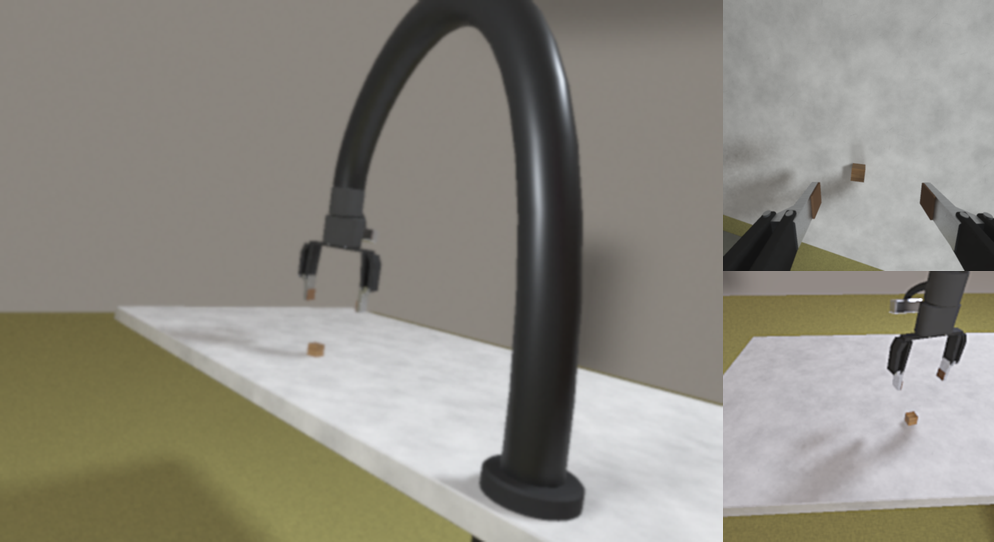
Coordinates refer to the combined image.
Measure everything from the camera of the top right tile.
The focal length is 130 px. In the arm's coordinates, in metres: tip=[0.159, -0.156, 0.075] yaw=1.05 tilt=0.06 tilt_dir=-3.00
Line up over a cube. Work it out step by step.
Cube: at (858, 173)
Going straight down, the gripper lands at: (868, 160)
Error right in the picture ≈ -0.016 m
Error up in the picture ≈ -0.013 m
Picture right, in the arm's axes = (cos(yaw), sin(yaw)) = (cos(1.05), sin(1.05)) = (0.498, 0.867)
Picture up, in the arm's axes = (-sin(yaw), cos(yaw)) = (-0.867, 0.498)
Move = error right * picture right + error up * picture up = -0.016 * (0.498, 0.867) + (-0.013) * (-0.867, 0.498) = (0.003, -0.020) m
Goal = tip + move = (0.159, -0.156) + (0.003, -0.020) = (0.162, -0.176) m
Distance to move = sqrt(0.003^2 + (-0.020)^2) = 0.02022 m
Lined up before moving (within 0.02 m)? 0.02022 >= 0.02, so no
